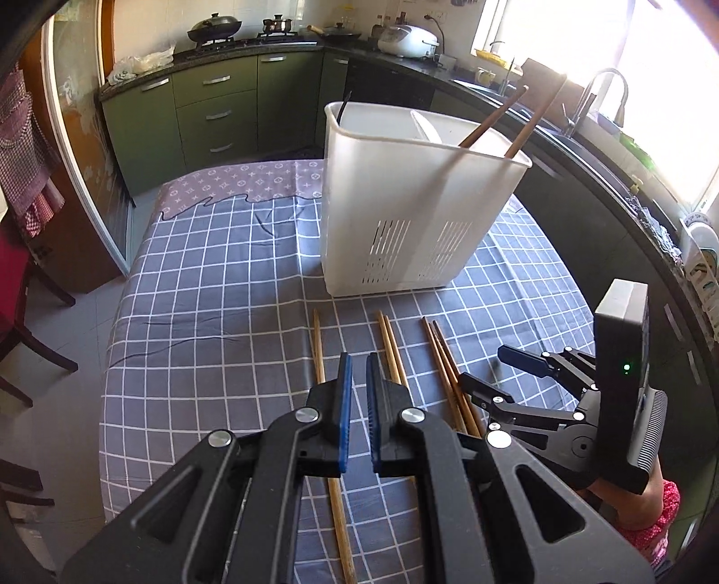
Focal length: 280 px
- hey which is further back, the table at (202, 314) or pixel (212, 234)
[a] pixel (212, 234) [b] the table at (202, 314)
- a
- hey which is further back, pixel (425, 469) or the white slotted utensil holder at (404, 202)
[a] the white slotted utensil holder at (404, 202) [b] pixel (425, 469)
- a
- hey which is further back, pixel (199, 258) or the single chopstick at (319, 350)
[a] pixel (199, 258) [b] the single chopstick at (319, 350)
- a
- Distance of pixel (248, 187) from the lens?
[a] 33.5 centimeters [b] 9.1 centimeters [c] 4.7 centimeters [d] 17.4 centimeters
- a
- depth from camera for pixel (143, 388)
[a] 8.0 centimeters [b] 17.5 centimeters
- b
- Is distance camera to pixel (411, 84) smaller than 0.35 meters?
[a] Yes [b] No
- b
